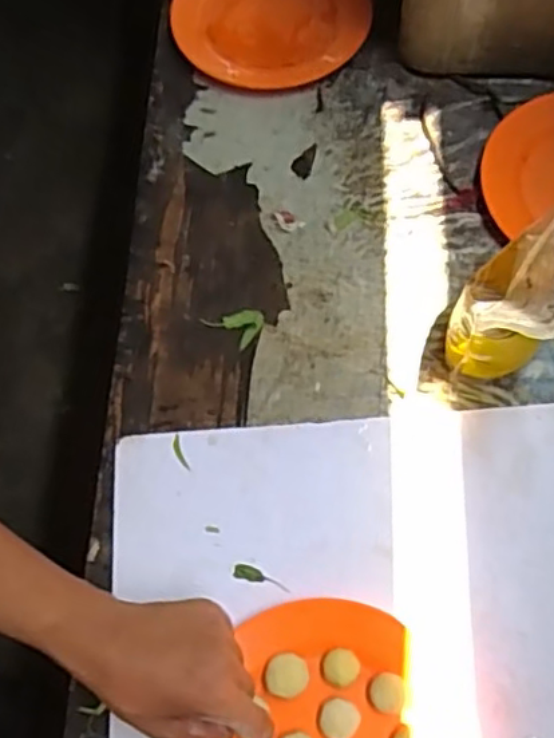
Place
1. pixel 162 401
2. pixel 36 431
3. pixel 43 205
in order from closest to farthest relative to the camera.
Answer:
pixel 162 401 → pixel 36 431 → pixel 43 205

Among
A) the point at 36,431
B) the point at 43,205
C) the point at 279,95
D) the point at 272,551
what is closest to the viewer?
the point at 272,551

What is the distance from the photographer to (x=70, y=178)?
1666 mm

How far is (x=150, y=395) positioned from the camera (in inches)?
27.95

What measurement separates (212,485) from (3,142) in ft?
4.40

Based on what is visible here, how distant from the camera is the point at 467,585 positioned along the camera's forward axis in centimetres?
62.5

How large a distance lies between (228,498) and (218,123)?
404 millimetres

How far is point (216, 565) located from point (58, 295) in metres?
1.04

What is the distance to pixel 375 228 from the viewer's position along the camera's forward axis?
0.76m

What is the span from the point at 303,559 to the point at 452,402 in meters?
0.19

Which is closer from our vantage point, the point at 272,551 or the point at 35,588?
the point at 35,588

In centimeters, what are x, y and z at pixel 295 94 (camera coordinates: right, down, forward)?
(1.9, -29.3, 81.6)

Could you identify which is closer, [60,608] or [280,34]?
[60,608]

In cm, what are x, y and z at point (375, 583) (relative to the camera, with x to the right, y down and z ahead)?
(8.0, 17.4, 62.7)

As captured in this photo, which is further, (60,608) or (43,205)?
(43,205)

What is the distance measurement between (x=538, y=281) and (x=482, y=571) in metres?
0.24

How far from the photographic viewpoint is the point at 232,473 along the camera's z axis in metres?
0.66

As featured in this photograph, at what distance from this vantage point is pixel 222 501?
0.66m

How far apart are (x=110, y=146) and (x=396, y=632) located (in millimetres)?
1351

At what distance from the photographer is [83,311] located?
5.051 feet

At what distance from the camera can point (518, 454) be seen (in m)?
0.66

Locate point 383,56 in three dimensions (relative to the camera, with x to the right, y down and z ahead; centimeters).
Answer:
(11.8, -34.6, 84.6)

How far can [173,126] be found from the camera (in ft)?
2.66
